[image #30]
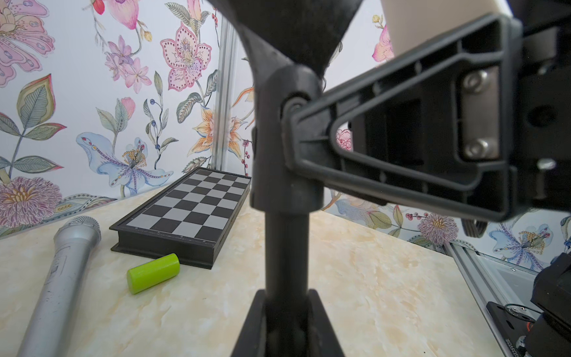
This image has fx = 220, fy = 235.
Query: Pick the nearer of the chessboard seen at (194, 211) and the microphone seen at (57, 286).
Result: microphone
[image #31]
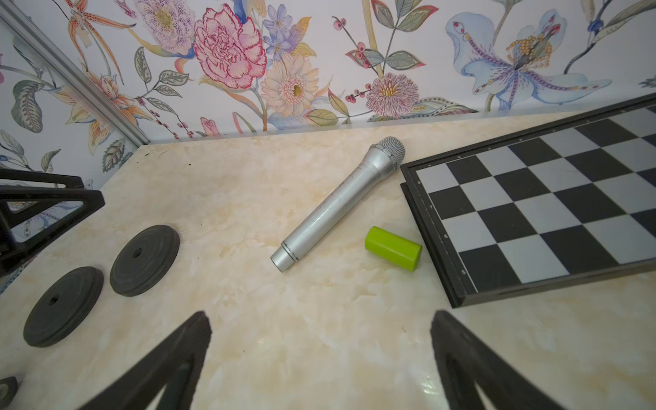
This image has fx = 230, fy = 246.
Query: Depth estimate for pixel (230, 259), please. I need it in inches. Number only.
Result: 13.4
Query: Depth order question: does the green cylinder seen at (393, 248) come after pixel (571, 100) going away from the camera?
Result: No.
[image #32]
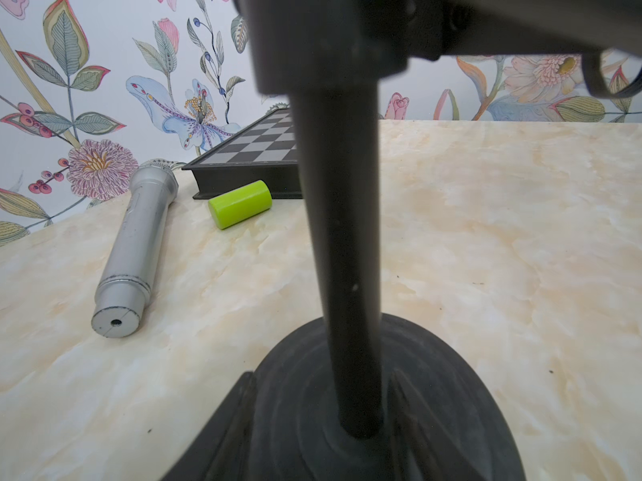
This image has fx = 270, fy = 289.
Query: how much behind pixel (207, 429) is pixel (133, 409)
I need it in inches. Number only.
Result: 2.8
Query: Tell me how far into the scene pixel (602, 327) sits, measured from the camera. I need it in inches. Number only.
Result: 5.6
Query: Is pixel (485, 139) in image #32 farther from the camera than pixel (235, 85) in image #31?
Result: No.
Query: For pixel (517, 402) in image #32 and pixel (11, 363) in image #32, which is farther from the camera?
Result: pixel (11, 363) in image #32
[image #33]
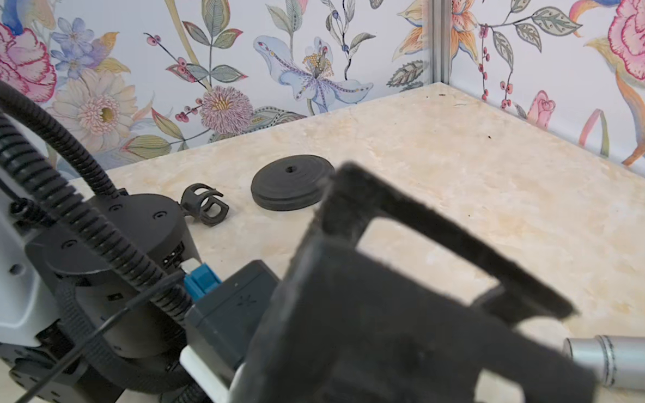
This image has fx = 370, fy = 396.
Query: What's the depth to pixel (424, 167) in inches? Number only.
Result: 19.6
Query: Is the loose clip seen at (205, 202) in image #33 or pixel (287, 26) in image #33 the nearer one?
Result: loose clip seen at (205, 202) in image #33
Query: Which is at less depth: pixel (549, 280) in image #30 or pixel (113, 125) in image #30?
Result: pixel (549, 280) in image #30
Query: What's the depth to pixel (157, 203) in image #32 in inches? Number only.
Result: 10.7
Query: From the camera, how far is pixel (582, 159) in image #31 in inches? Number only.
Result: 9.7
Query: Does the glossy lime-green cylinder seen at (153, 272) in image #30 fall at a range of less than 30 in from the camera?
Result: Yes.
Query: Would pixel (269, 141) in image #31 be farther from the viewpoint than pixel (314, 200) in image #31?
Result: Yes.
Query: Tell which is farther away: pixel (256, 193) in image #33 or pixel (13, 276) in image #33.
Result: pixel (256, 193) in image #33
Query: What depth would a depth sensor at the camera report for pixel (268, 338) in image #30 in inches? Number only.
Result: 2.7
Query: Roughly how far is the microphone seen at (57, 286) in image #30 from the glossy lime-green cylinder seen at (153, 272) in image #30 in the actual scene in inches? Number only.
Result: 3.5
